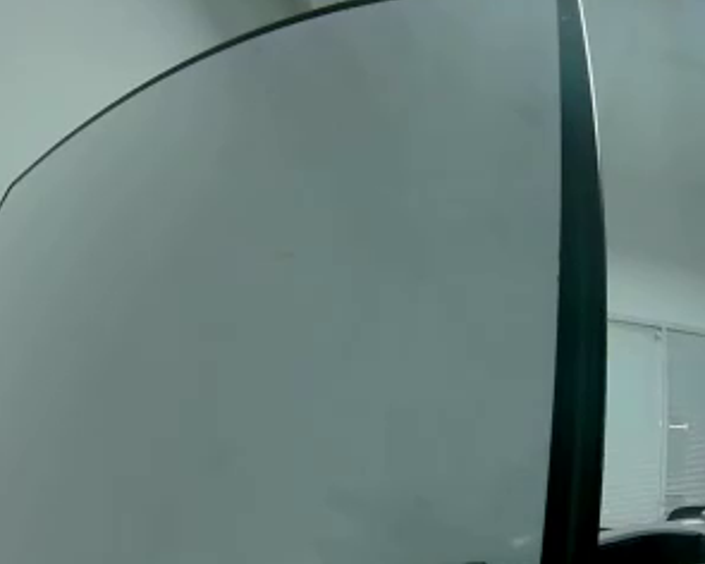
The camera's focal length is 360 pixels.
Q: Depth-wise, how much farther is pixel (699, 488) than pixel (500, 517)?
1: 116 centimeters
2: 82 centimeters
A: 1
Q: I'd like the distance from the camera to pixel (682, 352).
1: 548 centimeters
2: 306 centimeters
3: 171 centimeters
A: 3
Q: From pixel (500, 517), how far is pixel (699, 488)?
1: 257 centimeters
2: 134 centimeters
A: 1
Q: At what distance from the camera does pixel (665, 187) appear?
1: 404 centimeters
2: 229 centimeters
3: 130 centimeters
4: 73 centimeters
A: 2
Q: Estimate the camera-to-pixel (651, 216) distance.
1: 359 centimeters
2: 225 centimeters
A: 2
